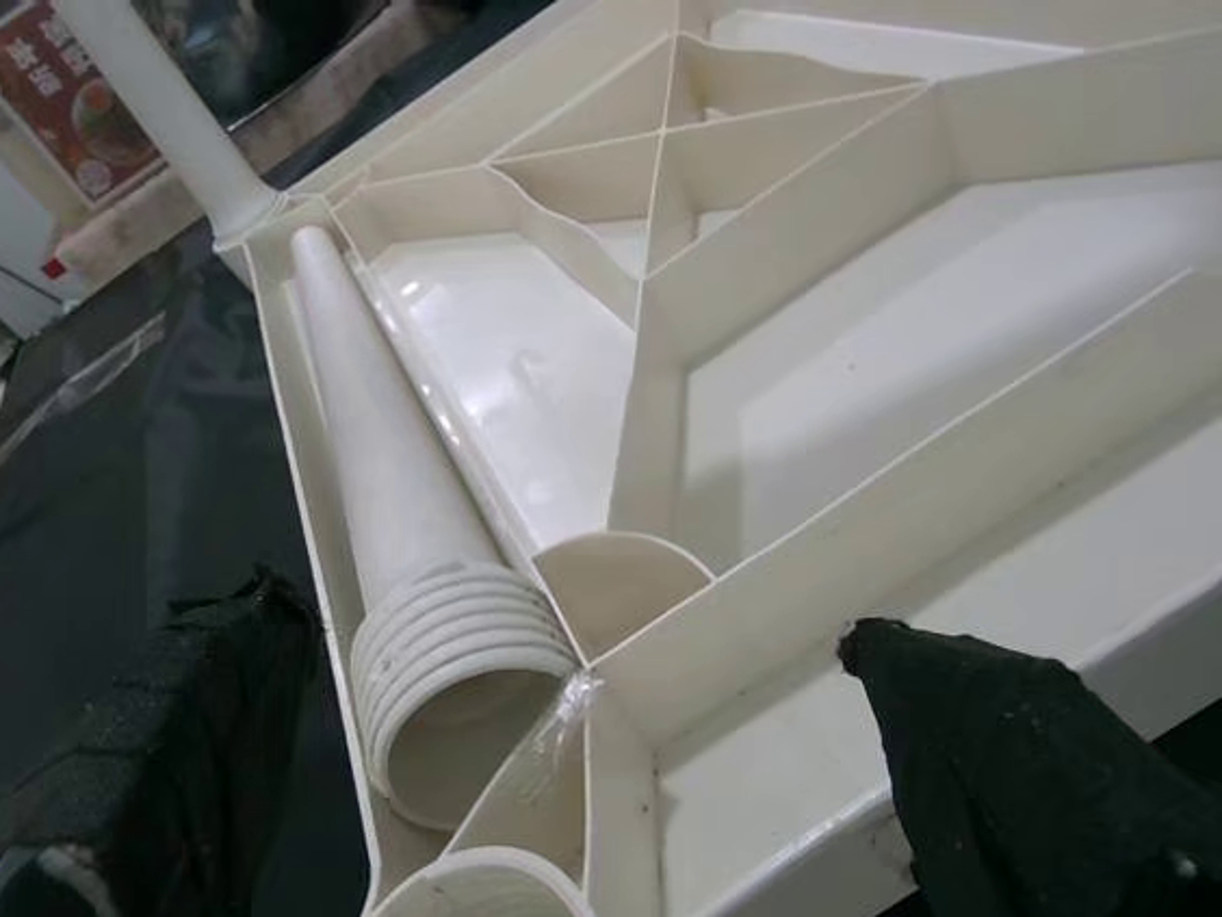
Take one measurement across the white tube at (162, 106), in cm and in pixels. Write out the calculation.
True size: about 3.3 cm
Endpoints: (140, 122), (190, 87)
Size in the image = sqrt((190 - 140)^2 + (122 - 87)^2) = 61 px
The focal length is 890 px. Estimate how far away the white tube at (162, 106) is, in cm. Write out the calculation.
Depth = focal length * true size / size in the image = 890 * 3.3 / 61 = 48.1 cm
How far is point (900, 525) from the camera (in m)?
0.174
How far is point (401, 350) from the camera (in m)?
0.360
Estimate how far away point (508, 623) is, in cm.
18.2
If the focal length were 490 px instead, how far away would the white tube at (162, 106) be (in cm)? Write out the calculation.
Depth = focal length * true size / size in the image = 490 * 3.3 / 61 = 26.5 cm
